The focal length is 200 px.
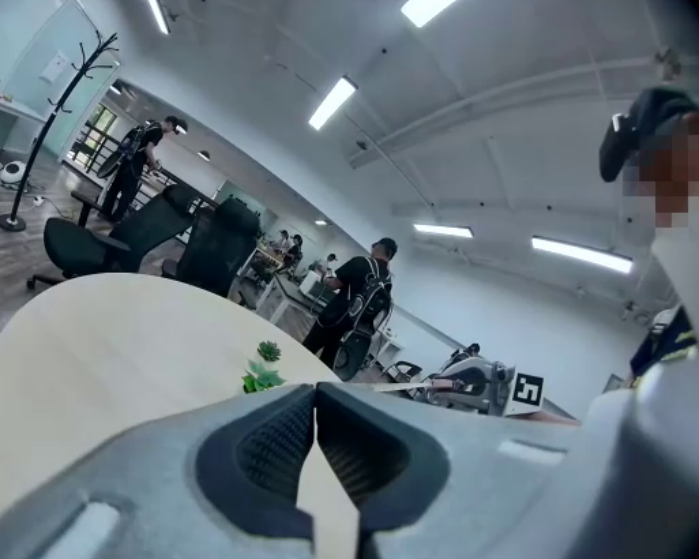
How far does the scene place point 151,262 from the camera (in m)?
1.903

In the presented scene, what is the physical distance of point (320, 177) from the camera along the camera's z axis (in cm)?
398.7

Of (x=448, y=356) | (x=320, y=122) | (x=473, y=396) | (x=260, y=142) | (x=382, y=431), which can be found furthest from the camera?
(x=448, y=356)

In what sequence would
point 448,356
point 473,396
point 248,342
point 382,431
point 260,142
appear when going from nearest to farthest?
point 382,431
point 473,396
point 248,342
point 260,142
point 448,356

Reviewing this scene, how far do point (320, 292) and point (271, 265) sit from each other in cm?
237.6

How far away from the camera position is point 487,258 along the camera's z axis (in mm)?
3853

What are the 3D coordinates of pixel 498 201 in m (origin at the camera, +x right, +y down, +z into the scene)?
(2.293, -1.177, 2.779)

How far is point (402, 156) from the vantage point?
10.609 feet

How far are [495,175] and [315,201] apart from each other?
3176 millimetres

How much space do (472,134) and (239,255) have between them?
288.4 cm

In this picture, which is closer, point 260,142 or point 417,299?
point 260,142

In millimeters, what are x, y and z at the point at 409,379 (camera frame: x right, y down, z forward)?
(1190, 1905, 3719)

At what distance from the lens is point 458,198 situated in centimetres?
332.3

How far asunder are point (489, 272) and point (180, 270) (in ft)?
16.190

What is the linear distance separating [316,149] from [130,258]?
13.021 ft

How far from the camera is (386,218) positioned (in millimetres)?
4960

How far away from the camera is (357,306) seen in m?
1.571

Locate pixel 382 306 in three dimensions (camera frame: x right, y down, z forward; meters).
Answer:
(0.268, 0.215, 1.677)

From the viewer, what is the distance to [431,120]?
228.4 centimetres

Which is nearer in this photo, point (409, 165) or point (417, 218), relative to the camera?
point (409, 165)

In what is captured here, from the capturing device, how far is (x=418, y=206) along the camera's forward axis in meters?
4.260

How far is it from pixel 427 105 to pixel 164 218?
10.322ft

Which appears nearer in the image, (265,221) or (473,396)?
(473,396)
